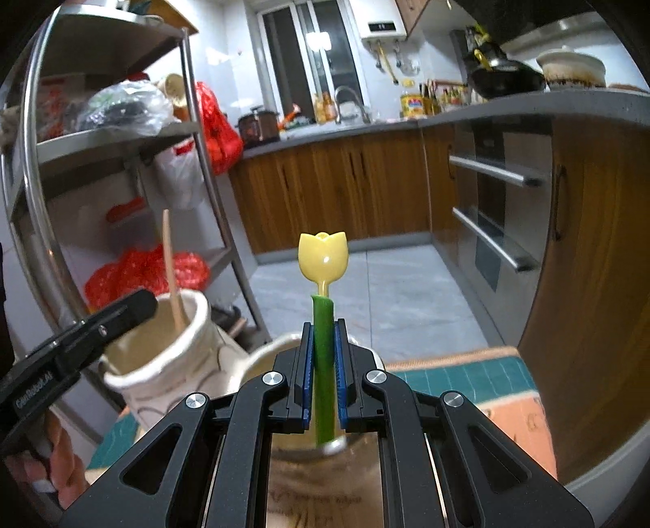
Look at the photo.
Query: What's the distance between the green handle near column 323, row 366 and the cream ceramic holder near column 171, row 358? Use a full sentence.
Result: The real-world distance between the green handle near column 323, row 366 and the cream ceramic holder near column 171, row 358 is approximately 6.9 cm.
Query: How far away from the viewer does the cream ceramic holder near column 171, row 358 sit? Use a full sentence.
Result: In camera coordinates, the cream ceramic holder near column 171, row 358 has a depth of 9.0 cm.
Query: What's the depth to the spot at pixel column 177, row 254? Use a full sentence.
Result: The depth of the spot at pixel column 177, row 254 is 59.1 cm.
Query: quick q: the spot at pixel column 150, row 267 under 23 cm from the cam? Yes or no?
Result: no
